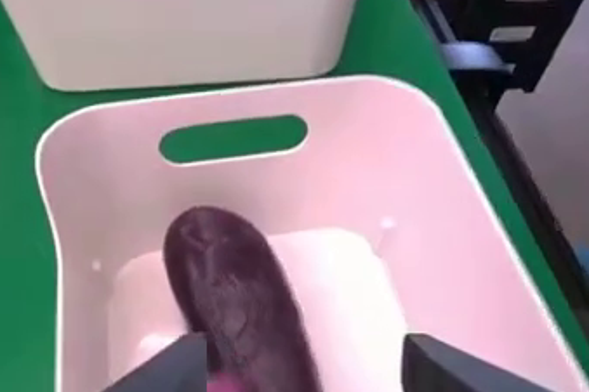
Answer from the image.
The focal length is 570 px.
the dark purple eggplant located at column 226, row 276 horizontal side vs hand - left
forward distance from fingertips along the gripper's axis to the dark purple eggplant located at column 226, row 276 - 3.7 in
